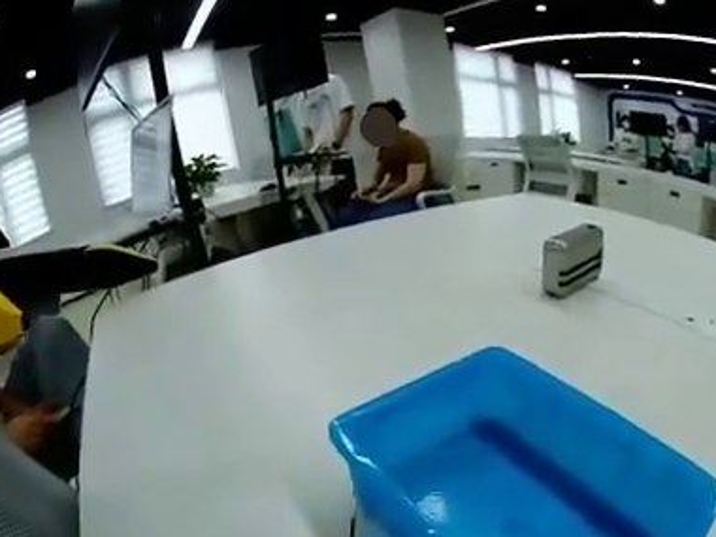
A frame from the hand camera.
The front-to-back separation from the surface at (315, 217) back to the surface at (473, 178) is 0.9 metres.
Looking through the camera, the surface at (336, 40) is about 4.2 metres away.
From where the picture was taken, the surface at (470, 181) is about 3.3 metres away.
